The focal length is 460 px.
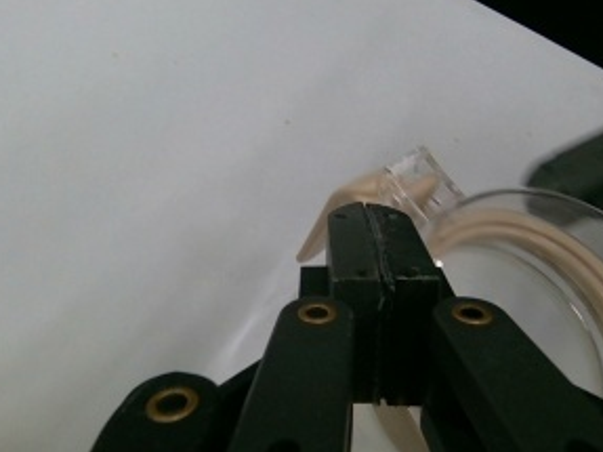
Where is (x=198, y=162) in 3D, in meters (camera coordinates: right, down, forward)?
(-0.052, -0.032, 0.235)

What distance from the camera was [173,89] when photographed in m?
0.26

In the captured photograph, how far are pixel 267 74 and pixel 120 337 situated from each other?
172 mm

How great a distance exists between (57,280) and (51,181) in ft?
0.17

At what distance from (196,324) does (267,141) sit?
108 mm

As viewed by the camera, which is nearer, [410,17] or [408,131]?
[408,131]

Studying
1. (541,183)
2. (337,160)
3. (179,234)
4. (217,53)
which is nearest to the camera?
(541,183)

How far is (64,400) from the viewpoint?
171 mm

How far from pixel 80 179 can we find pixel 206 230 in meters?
0.06

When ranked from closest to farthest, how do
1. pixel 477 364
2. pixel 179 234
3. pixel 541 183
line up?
1. pixel 477 364
2. pixel 541 183
3. pixel 179 234

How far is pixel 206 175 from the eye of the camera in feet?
0.76

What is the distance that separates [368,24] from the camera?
1.051ft

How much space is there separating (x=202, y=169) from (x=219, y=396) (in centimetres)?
18.3

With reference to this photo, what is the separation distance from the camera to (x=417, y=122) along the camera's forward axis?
282 millimetres

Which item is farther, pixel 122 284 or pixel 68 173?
pixel 68 173

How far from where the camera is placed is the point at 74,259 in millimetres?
198

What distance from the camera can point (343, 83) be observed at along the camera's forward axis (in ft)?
0.94

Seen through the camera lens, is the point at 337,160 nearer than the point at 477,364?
No

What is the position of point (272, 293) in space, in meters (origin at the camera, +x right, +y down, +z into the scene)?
(-0.013, 0.031, 0.208)

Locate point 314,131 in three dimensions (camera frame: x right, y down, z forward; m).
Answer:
(0.007, -0.054, 0.262)

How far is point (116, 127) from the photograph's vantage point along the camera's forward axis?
23.6 cm

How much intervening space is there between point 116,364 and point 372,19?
0.28 m

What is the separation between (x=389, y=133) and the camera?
273 mm
